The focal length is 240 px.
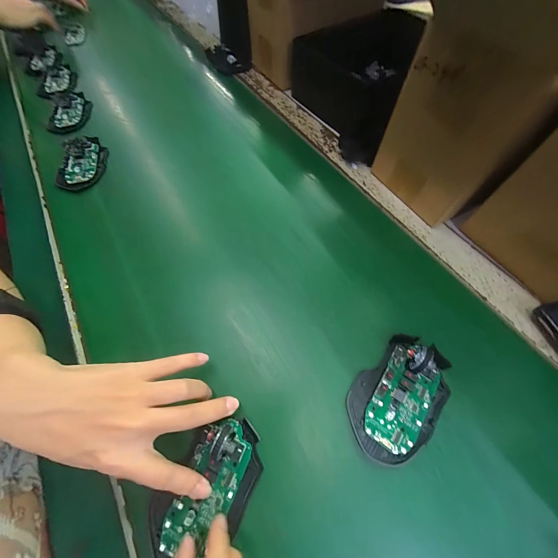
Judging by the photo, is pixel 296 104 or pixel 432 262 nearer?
pixel 432 262

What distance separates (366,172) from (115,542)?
498 mm

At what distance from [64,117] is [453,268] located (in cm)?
77.1

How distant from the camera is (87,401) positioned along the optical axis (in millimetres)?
169

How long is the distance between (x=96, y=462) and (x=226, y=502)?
106mm

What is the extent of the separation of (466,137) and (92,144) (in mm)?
572

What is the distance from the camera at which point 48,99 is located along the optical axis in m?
0.549

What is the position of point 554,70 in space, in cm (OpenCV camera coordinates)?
(19.7, -15.0, 17.4)

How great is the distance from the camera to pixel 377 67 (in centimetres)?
56.8

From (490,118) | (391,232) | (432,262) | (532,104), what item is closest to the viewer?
(532,104)

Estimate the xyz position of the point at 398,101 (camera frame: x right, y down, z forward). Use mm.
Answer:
(142, -211, 288)

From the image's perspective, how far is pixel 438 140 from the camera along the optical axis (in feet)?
0.895

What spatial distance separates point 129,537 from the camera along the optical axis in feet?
0.654

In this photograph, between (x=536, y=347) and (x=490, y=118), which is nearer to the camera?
(x=490, y=118)

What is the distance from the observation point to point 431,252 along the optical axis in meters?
0.310

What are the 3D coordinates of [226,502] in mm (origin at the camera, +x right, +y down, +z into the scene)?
(-43, 183, 198)

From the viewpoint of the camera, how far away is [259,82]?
1.779 ft

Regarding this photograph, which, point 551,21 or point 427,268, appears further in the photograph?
point 427,268

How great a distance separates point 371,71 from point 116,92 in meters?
1.992

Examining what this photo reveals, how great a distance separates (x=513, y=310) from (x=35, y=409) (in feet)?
1.444

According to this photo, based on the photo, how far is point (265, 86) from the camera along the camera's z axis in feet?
1.722

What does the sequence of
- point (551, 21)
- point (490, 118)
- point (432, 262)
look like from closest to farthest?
point (551, 21), point (490, 118), point (432, 262)

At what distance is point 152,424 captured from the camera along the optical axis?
0.578 ft
